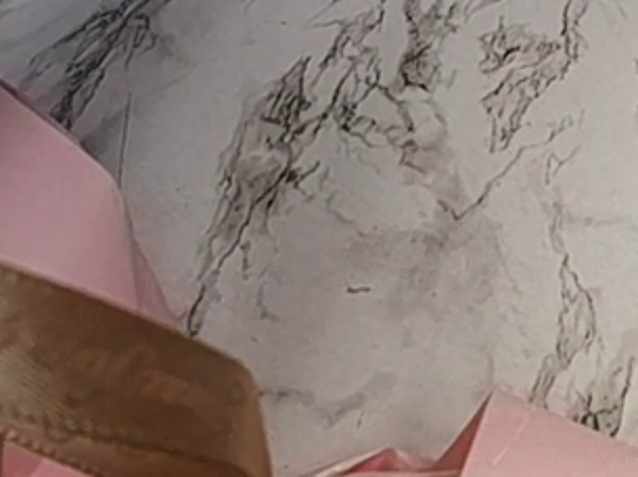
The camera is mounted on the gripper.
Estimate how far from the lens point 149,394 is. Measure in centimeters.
About 7.0 cm

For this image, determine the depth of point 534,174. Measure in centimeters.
About 23.9 cm

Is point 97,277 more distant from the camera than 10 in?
Nope

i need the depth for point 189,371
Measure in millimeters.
About 71 mm

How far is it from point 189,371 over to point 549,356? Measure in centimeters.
About 15.6 cm

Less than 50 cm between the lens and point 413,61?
Yep

